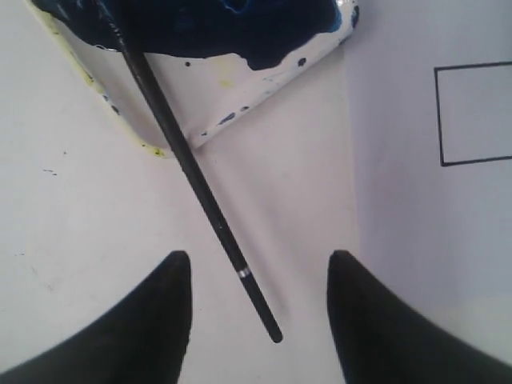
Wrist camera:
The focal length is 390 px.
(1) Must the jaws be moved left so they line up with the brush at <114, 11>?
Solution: Yes
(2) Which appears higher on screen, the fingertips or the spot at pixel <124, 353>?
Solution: The fingertips
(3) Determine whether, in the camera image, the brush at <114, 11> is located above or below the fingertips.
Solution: Above
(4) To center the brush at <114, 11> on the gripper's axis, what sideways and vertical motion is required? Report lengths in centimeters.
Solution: 9.9 to the left / 8.0 up
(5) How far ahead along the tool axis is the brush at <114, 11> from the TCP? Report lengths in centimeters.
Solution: 19.6
